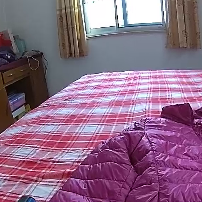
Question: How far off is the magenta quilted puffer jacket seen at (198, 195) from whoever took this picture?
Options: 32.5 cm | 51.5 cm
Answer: 32.5 cm

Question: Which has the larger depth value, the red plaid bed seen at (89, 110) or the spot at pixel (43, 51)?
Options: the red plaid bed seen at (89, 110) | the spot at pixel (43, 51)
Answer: the spot at pixel (43, 51)

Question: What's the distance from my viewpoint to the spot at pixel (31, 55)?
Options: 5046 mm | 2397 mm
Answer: 2397 mm

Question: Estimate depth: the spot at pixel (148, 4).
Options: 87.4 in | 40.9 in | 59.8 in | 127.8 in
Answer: 87.4 in

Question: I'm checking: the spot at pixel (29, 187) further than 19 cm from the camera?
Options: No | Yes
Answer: Yes

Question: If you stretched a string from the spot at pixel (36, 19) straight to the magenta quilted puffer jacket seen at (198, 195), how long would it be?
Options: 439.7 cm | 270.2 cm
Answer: 270.2 cm

